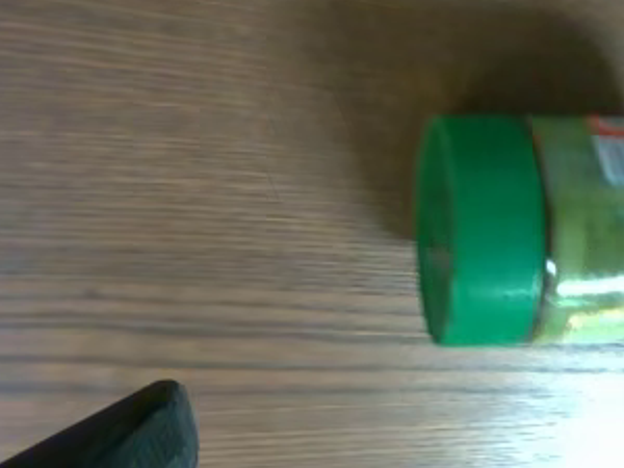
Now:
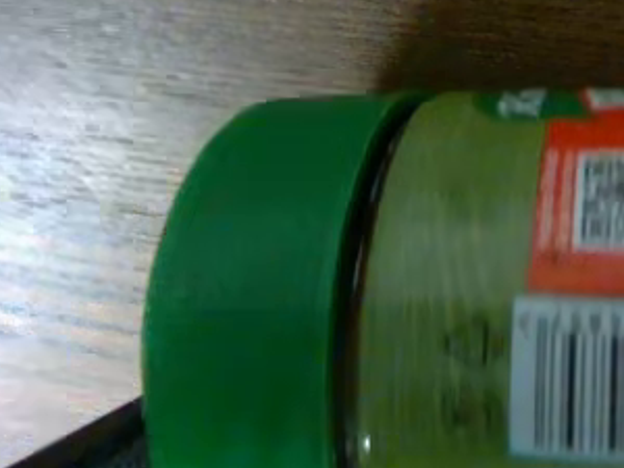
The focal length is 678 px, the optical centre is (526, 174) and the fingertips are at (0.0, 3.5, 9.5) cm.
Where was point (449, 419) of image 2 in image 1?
[592, 243]
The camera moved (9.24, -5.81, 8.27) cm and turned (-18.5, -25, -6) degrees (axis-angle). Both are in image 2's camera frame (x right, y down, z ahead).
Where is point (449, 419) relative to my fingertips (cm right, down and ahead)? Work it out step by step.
Match in image 1: (592, 243)
Lens distortion: small
With the camera's turn undone = (592, 243) rotated by (18.5, 25, 6) degrees = (937, 37)
Disparity in x = 937 − 449 = 488 px
Pixels from centre = 937 − 526 = 411 px
Depth = (focal length × move right − pixels from centre × move ahead) / disparity = (678 × 9.24 − 411 × 8.27) / 488 = (6264.72 − 3398.97) / 488 = 2865.75 / 488 = 5.9 cm
Right of the camera = (x − centre x) × depth / focal length = (449 − 526) × 5.9 / 678 = -0.7 cm
Down from the camera = (y − centre y) × depth / focal length = (419 − 174) × 5.9 / 678 = 2.1 cm
From the fingertips = (right, down, depth) − fingertips = (-0.7, 2.1, 5.9) − (0.0, 3.5, 9.5) = (-0.7, -1.4, -3.6) cm
Between the fingers? no
